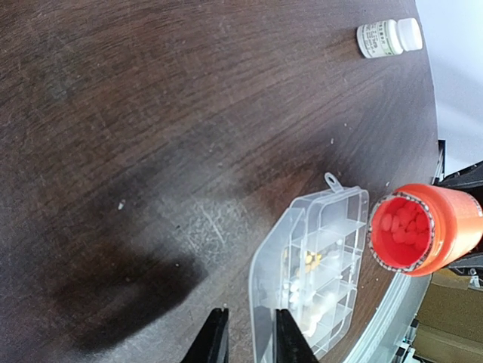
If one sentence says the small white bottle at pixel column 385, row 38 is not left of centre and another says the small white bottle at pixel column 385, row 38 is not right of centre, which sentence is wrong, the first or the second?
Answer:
The second.
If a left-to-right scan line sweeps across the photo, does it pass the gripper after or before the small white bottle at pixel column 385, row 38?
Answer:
Before.
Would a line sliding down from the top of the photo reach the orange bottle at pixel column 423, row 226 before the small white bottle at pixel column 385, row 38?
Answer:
No.
